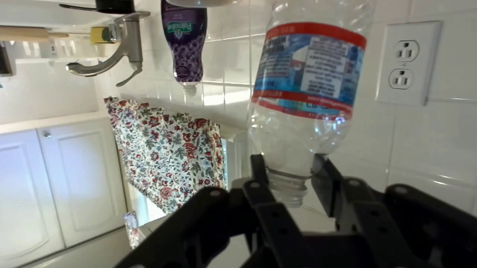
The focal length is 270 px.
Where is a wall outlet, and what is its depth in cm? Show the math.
Position in the image: (411, 38)
Edge pixels: (400, 104), (414, 23)
Span in the image = √((414 - 400)² + (104 - 23)²) = 82 px
True span ≈ 10.9 cm
Distance from the camera = focal length · true span / span in the image = 270 · 10.9 / 82 = 35.9 cm
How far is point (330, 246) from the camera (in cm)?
8.9
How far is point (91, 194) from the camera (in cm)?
158.4
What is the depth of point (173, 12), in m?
0.55
